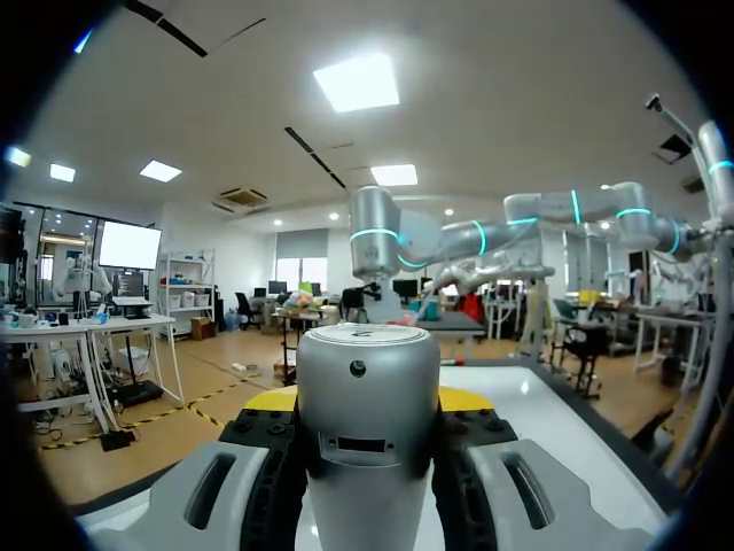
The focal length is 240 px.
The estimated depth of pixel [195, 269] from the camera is 3.93 metres.
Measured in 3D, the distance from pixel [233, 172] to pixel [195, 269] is 2.34 metres.
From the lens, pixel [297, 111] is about 1.78 metres away.
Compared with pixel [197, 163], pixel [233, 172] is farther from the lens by 0.47 metres.
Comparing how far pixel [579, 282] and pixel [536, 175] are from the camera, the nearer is pixel [536, 175].
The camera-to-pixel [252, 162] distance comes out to 2.61 metres.
